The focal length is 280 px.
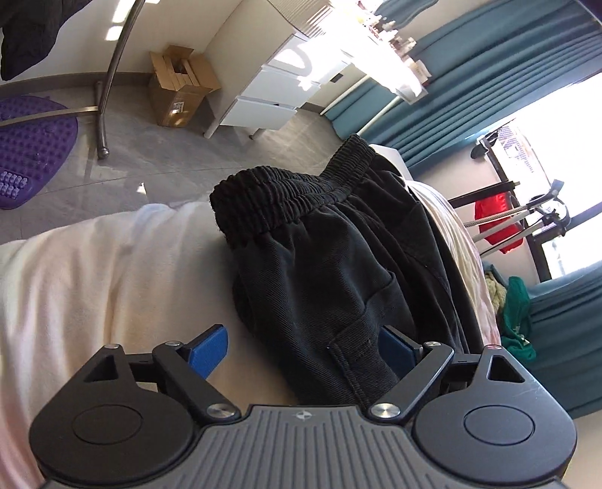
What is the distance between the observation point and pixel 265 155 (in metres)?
1.339

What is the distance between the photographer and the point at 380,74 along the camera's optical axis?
113.2 cm

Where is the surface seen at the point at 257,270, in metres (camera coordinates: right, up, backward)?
(-0.032, -0.005, -0.191)

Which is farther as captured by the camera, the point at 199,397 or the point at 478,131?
the point at 478,131

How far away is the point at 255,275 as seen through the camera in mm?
190

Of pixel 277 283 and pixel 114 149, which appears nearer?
pixel 277 283

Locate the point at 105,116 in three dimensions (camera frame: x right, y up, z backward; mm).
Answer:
(-788, 580, -789)

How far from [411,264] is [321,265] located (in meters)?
0.172

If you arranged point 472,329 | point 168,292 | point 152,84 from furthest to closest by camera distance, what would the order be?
point 152,84 → point 472,329 → point 168,292

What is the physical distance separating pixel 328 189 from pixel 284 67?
828 mm

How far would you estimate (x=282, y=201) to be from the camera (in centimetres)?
21.5

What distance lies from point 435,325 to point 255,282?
0.242 m

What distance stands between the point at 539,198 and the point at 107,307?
61.47 inches

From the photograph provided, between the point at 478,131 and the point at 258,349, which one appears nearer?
the point at 258,349

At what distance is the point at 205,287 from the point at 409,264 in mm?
249

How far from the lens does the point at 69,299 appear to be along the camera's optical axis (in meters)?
0.131

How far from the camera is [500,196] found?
1223 mm

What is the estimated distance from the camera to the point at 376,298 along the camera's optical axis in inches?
9.81

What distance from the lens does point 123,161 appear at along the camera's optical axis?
2.654 ft

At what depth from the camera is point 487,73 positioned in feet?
4.001

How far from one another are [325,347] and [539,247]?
2.092m

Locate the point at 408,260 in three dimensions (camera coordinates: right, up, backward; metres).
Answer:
(0.132, 0.002, -0.340)

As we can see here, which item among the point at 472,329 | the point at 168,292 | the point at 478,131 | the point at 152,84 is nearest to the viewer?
the point at 168,292
